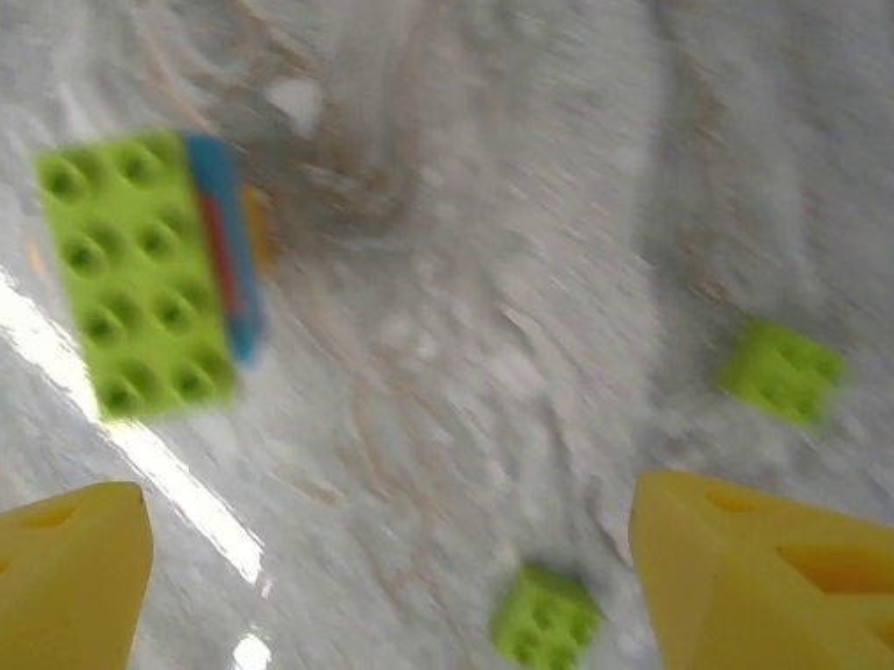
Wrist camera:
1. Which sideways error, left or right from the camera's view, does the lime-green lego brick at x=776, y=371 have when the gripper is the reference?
right
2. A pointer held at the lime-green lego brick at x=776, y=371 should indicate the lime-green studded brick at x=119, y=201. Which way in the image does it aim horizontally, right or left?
left
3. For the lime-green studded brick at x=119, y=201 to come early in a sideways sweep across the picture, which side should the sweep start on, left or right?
left
